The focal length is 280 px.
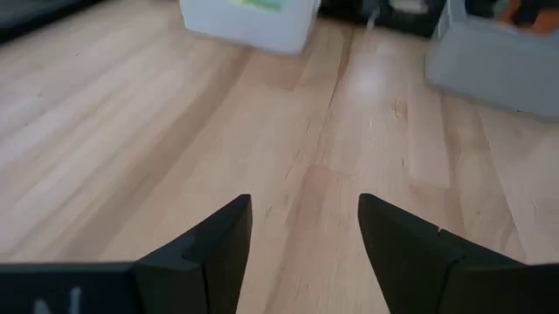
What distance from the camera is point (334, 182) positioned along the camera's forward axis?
0.834ft

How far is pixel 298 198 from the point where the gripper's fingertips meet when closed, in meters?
0.128

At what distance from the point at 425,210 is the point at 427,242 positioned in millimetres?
201

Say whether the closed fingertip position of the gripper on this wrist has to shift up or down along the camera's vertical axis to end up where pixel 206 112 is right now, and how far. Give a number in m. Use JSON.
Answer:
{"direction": "up", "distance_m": 0.068}

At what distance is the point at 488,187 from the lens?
0.273 meters

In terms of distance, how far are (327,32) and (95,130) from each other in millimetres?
374

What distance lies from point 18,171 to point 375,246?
0.273 metres

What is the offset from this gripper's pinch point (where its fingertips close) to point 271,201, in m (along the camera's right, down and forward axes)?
(-0.019, 0.015, 0.123)

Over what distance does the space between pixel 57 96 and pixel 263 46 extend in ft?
0.810

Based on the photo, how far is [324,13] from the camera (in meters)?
0.518

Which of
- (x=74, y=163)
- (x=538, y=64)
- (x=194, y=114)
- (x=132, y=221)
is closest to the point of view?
(x=132, y=221)

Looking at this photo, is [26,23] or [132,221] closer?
[132,221]

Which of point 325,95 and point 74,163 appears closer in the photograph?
point 74,163

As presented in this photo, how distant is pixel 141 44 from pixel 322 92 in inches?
9.84

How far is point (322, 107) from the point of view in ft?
1.076

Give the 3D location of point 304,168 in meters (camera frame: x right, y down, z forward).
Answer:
(0.021, 0.008, 0.261)

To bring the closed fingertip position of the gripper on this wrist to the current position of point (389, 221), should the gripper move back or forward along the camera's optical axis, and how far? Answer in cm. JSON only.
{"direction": "back", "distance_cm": 2.8}

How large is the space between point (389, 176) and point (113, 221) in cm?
23.4

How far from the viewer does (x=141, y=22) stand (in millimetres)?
416

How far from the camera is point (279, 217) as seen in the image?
0.733 feet

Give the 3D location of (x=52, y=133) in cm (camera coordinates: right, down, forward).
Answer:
(-20.6, -2.3, 25.2)

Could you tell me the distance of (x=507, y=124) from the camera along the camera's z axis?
1.156ft

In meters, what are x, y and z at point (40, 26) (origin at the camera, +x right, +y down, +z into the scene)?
(-0.318, -0.176, 0.370)

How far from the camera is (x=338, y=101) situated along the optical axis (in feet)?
1.115

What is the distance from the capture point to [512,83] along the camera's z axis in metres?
0.347

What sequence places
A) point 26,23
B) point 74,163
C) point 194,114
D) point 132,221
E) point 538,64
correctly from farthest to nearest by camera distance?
point 26,23, point 538,64, point 194,114, point 74,163, point 132,221
